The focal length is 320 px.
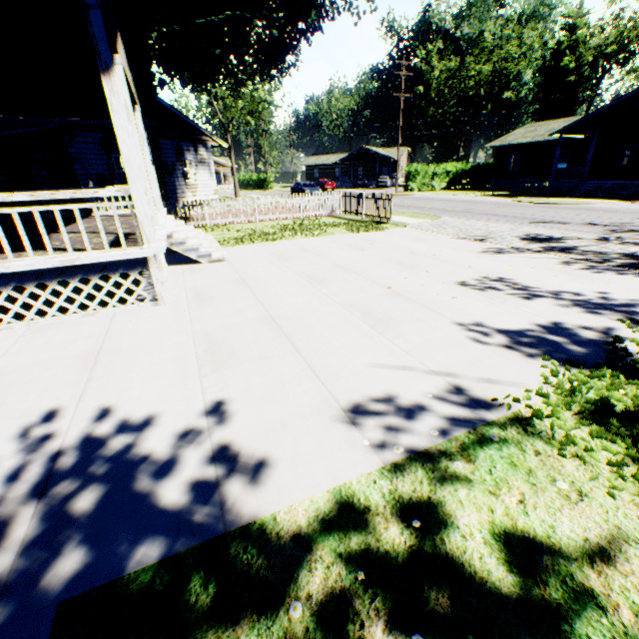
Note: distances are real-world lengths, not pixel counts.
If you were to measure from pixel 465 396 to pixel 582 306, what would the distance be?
12.0 ft

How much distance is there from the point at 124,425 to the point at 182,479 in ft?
3.36

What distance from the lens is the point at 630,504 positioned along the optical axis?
2193 millimetres

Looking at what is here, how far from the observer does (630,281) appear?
6375 millimetres

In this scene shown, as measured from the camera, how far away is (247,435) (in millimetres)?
2910

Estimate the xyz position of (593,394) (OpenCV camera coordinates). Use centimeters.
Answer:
(279, 77, 326)

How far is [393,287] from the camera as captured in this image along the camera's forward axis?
6.57 m

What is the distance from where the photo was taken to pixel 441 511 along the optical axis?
2197 mm

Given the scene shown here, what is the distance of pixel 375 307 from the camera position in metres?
5.62

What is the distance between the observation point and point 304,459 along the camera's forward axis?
264 centimetres

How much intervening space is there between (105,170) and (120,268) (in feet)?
48.3

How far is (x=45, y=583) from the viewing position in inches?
74.2

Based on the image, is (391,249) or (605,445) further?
(391,249)

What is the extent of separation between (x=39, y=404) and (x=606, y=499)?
5173 millimetres

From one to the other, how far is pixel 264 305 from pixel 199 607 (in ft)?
15.0

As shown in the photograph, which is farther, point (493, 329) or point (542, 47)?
point (542, 47)

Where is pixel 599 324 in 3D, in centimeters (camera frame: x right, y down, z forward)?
(410, 8, 467)

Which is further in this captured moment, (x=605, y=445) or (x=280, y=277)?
(x=280, y=277)

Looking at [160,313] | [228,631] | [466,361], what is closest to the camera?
[228,631]

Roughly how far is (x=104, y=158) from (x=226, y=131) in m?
27.1

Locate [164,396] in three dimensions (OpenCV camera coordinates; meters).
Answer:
(-1.69, 0.84, 3.49)

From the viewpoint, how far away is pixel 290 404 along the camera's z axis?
3.29 metres

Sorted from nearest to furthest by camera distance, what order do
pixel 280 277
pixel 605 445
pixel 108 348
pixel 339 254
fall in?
pixel 605 445 → pixel 108 348 → pixel 280 277 → pixel 339 254
